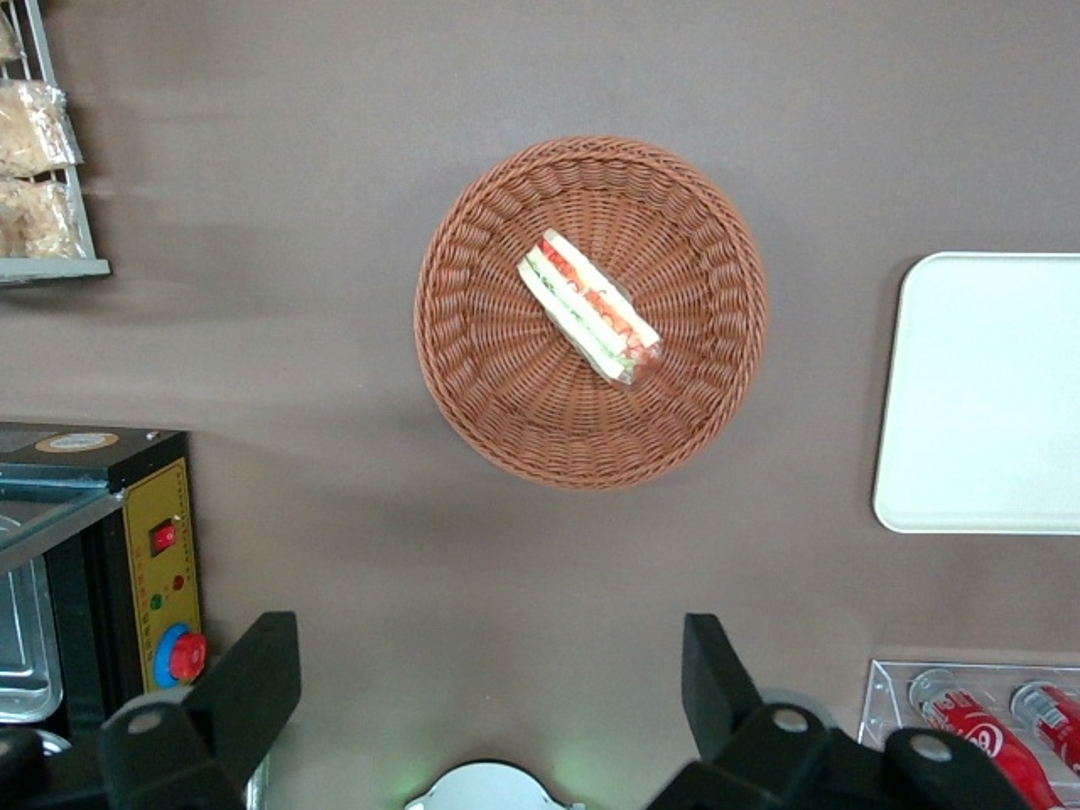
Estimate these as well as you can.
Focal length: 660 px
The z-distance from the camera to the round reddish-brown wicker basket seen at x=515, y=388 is 59.8 cm.
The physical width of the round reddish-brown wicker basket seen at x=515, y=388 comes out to 28.8 cm.
